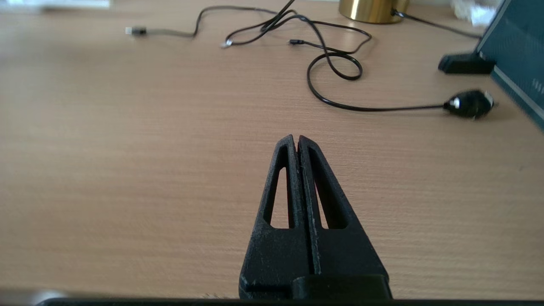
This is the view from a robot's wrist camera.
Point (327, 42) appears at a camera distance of 44.8 centimetres.
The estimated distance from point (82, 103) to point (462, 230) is 41.2 centimetres.
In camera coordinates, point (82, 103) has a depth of 32.5 centimetres.
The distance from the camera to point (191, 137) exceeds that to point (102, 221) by 6.8 centimetres.
